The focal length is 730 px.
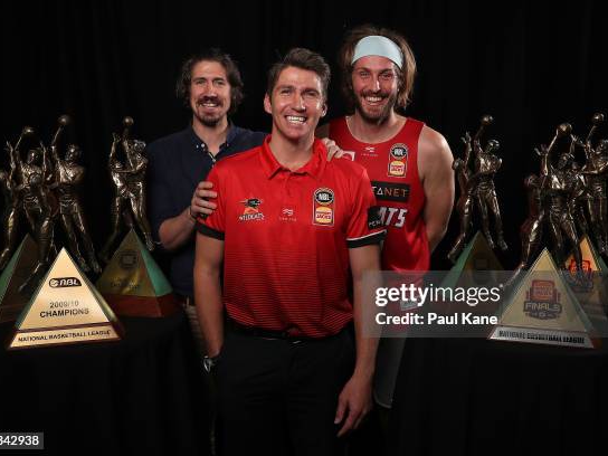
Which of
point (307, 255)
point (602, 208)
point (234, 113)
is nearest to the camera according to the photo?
point (307, 255)

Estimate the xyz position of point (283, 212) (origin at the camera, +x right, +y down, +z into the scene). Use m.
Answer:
(-0.05, -0.04, 1.82)

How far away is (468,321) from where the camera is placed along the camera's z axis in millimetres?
2047

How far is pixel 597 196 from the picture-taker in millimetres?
2256

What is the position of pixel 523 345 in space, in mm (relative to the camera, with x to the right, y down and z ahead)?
(575, 309, 1911)

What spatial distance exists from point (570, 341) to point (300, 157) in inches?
33.6

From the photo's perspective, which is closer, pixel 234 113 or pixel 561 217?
pixel 561 217

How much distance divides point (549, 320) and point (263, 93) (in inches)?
59.0

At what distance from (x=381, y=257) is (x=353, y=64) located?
2.07 ft

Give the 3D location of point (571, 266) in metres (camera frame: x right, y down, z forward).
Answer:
(0.80, 0.11, 2.18)

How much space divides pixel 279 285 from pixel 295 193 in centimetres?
23

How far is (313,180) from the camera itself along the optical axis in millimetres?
1844

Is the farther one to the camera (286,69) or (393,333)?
(393,333)

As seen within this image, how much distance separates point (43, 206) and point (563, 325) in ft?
4.89

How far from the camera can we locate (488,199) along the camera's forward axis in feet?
7.34

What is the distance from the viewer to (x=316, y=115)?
6.03 feet

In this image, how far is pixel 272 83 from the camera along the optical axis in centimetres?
186

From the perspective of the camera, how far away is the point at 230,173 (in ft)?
6.19

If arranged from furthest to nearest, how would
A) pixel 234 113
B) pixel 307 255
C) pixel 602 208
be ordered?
1. pixel 234 113
2. pixel 602 208
3. pixel 307 255

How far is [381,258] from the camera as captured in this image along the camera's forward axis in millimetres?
2359

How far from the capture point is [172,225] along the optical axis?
230 cm

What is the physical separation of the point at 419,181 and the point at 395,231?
18 cm
